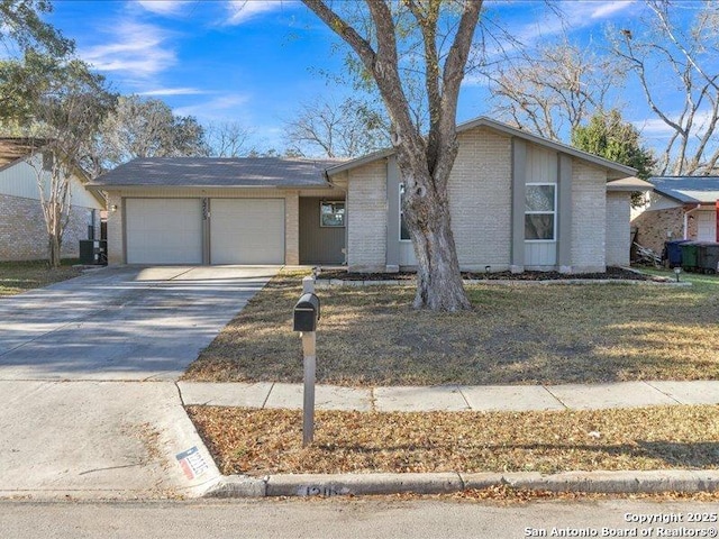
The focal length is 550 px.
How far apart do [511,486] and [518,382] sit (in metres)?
2.42

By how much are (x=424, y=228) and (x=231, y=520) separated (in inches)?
272

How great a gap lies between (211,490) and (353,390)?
2314 millimetres

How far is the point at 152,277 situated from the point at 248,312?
666cm

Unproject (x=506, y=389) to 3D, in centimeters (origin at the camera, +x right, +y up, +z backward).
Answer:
(157, -128, -586)

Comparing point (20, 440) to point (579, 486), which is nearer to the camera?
point (579, 486)

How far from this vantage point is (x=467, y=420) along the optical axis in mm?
4922

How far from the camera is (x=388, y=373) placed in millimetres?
6371

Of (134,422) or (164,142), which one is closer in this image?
(134,422)

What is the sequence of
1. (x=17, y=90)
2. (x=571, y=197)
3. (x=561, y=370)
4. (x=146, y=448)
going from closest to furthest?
1. (x=146, y=448)
2. (x=561, y=370)
3. (x=571, y=197)
4. (x=17, y=90)

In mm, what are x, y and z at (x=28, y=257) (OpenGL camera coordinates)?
(-14049, 501, -23234)

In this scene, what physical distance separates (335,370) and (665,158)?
3894 centimetres

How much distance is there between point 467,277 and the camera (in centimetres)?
1414

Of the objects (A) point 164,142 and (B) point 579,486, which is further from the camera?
(A) point 164,142

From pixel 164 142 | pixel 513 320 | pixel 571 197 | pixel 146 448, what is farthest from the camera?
pixel 164 142

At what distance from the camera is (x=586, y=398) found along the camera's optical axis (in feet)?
18.3

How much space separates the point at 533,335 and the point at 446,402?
10.5ft

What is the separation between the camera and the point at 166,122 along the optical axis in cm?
4078

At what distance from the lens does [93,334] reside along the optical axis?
27.9 ft

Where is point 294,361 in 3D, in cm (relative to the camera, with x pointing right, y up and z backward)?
(-81, -115, -684)

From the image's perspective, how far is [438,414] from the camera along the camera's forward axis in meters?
5.07

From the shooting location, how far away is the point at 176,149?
136ft

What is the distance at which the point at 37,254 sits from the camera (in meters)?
23.7
